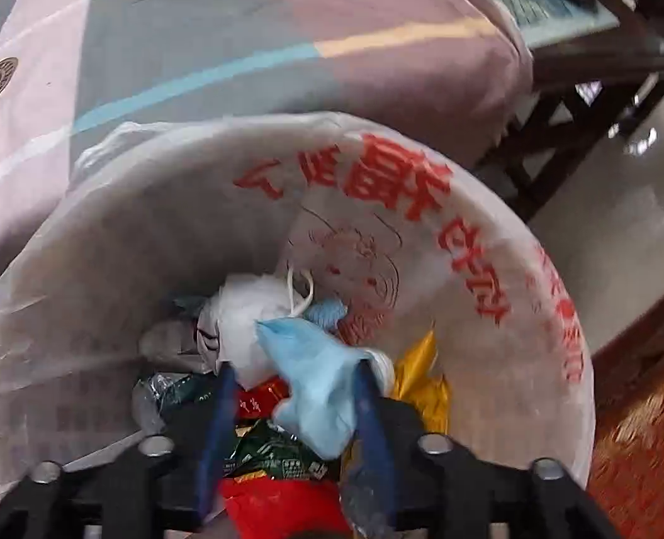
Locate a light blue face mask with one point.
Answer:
(316, 375)

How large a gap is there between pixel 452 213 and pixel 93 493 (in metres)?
0.158

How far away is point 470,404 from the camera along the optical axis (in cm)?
19.7

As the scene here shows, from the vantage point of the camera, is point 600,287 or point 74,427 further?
point 600,287

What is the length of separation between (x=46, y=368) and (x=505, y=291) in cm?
22.8

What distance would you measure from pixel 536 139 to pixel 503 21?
215 millimetres

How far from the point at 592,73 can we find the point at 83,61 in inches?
15.55

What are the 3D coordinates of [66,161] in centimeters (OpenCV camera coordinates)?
(-15.1, -6.4, 17.8)

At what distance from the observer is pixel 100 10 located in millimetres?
239

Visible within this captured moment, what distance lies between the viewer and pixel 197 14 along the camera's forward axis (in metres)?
0.221

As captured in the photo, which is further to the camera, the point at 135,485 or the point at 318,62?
the point at 318,62

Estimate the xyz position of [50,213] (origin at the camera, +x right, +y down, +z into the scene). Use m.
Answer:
(-0.150, -0.031, 0.166)

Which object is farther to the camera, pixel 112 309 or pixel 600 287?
pixel 600 287

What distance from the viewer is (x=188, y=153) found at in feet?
0.508

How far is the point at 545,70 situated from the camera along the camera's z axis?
21.9cm

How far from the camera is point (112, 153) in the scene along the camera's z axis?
15.9cm

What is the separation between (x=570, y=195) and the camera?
70.2cm

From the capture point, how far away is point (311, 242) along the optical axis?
213 mm
